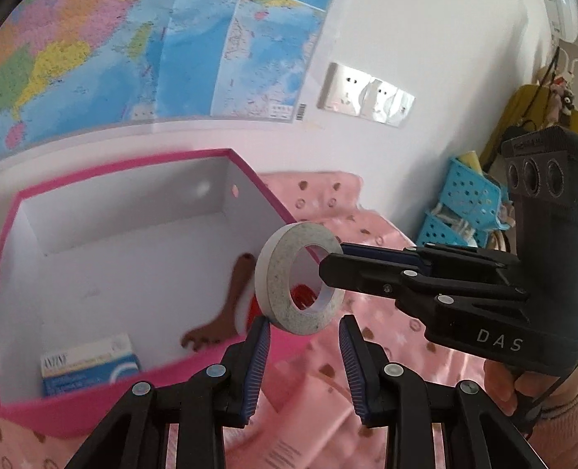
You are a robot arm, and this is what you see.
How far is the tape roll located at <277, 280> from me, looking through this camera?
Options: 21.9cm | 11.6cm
11.6cm

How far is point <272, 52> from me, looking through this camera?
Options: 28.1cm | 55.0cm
28.1cm

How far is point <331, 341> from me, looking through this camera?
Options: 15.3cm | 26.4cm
26.4cm

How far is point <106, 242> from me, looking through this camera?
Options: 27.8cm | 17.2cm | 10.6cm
27.8cm

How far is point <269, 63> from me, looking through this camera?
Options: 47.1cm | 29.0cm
29.0cm

